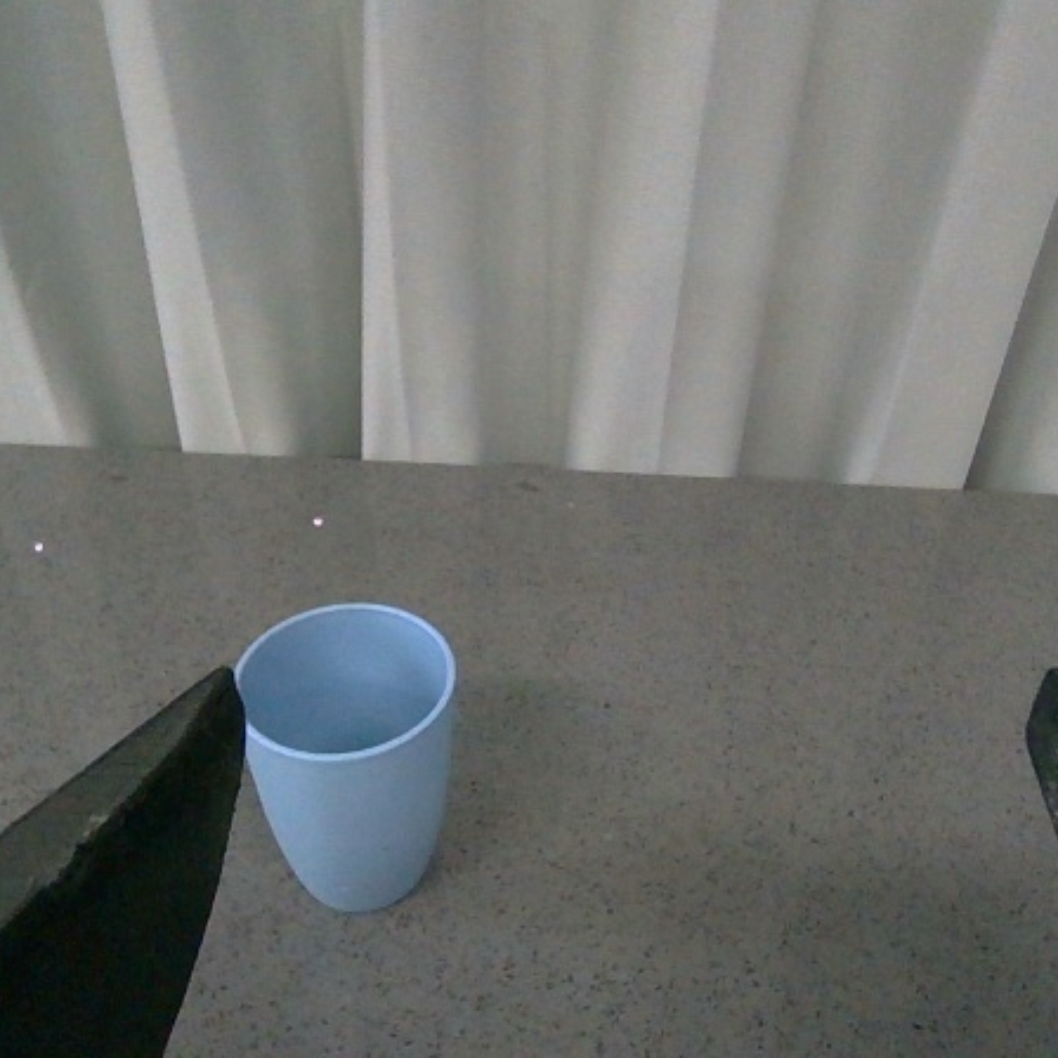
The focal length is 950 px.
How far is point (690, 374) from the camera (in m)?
0.63
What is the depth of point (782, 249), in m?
0.59
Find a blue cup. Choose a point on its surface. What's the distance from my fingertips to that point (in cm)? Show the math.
Where the fingertips would meet: at (622, 703), depth: about 10.2 cm
Blue cup: at (348, 686), depth: about 38.5 cm
Forward = object depth - fingertip depth = 38.5 - 10.2 = 28.3 cm
Right of the fingertips: about -8.7 cm
Down from the fingertips: about 5.2 cm
Distance = sqrt(forward^2 + right^2 + down^2) = sqrt(28.3^2 + (-8.7)^2 + 5.2^2) = 30.1 cm
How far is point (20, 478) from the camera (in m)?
0.66
